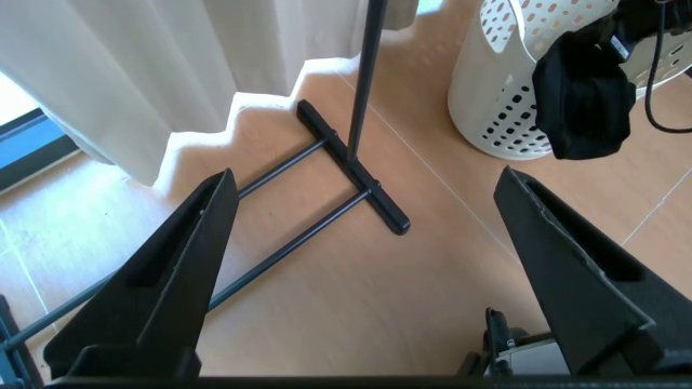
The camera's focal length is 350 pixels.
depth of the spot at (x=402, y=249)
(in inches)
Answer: 31.2
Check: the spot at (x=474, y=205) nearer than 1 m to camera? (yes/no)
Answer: yes
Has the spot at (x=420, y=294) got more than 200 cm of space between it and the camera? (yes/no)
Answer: no
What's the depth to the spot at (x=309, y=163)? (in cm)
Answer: 85.6
